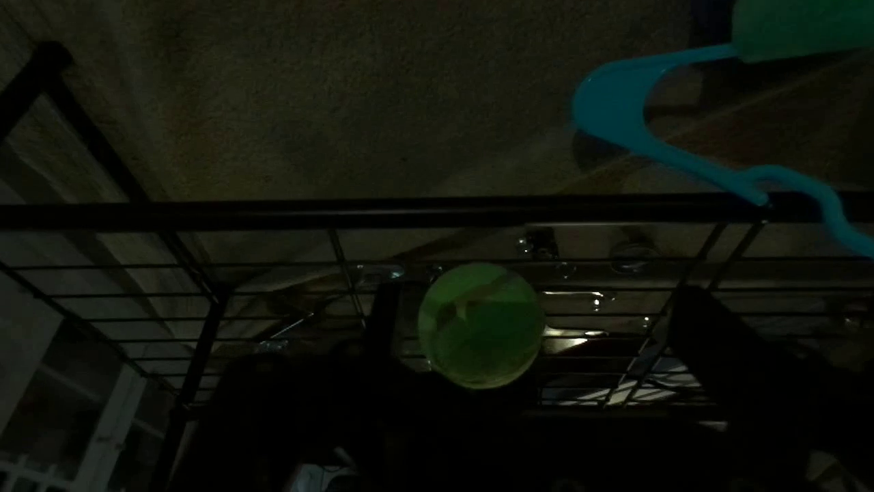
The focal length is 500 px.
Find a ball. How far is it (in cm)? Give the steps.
Position in the image: (481, 326)
Endpoints: (420, 306), (541, 346)
Size in the image = √((541 − 420)² + (346 − 306)²) = 127 px
Actual size ≈ 6.0 cm
Depth = focal length × actual size / size in the image = 500 × 6.0 / 127 = 23.6 cm
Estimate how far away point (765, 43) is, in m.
0.225
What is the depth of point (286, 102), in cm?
33.9
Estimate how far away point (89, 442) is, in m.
2.087
